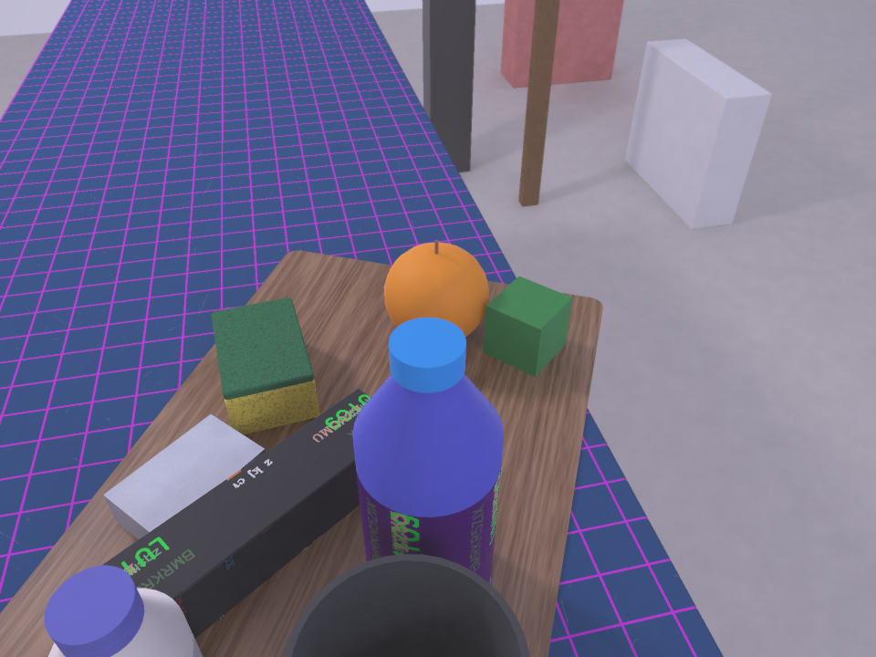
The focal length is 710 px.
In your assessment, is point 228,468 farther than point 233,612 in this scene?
Yes

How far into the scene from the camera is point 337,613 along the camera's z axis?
0.274 metres

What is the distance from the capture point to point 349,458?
39.1 cm

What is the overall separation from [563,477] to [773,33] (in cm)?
449.2

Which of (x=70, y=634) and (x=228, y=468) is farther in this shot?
(x=228, y=468)

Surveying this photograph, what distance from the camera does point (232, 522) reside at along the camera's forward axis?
1.177ft

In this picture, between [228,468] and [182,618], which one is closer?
[182,618]

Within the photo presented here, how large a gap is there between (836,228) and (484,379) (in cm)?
239.9

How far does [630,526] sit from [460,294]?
183 mm

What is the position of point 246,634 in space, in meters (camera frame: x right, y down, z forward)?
(-0.096, 0.154, 0.355)

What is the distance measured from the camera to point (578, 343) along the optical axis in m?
0.528

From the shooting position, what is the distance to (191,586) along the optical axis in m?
0.332

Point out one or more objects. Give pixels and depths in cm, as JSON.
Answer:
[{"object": "sponge", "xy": [264, 366], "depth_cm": 44.8}, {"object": "block", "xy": [526, 325], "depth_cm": 47.7}]

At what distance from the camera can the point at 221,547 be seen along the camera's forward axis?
1.139ft

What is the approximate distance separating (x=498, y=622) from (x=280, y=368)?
0.773 feet

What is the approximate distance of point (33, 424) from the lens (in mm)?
466

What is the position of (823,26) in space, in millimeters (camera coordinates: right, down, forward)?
(2289, -1791, 4190)

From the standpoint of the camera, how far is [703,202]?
237.1 centimetres
